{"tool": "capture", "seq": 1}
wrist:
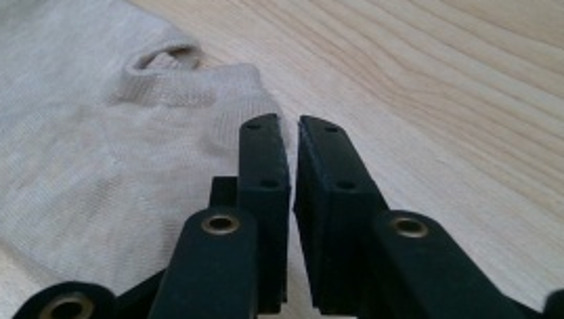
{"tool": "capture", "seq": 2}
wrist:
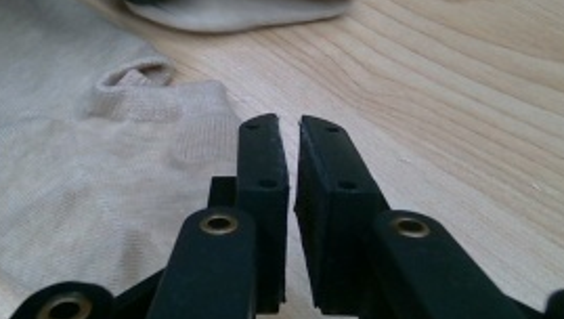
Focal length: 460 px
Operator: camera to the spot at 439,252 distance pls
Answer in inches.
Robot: 2.6
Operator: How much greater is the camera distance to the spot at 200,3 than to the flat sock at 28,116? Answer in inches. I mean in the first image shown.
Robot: 1.3
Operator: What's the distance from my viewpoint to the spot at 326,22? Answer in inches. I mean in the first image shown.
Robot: 6.5
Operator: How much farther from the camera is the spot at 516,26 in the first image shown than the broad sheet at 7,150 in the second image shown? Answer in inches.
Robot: 1.3
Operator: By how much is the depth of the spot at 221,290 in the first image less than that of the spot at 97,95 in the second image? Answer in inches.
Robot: 3.3
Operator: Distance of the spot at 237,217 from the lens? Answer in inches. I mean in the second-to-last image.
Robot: 2.9
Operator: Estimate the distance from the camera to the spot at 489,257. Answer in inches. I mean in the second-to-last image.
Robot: 5.0
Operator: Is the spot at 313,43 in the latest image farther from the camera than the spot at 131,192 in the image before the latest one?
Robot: yes
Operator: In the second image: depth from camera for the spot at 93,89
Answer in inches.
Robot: 5.6
